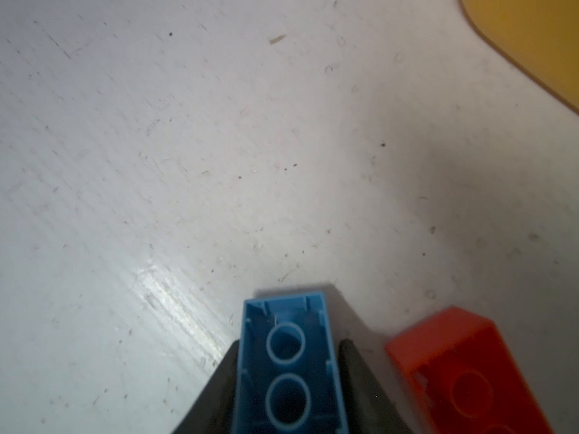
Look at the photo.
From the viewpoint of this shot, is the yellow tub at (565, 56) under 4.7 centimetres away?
no

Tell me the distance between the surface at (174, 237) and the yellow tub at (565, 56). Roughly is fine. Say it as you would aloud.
eighteen centimetres

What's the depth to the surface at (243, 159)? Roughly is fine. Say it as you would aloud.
eleven centimetres

